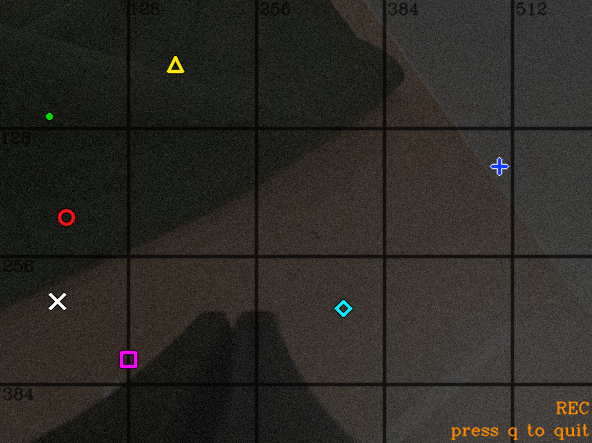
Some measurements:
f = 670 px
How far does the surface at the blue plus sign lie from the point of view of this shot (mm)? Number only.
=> 488
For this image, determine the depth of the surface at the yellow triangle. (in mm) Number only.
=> 433
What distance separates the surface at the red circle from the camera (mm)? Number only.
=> 380
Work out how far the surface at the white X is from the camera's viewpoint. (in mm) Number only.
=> 380
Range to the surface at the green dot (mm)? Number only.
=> 391
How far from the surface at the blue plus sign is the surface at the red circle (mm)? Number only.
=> 301
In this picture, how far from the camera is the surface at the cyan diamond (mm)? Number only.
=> 430
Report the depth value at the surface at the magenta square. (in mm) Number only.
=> 382
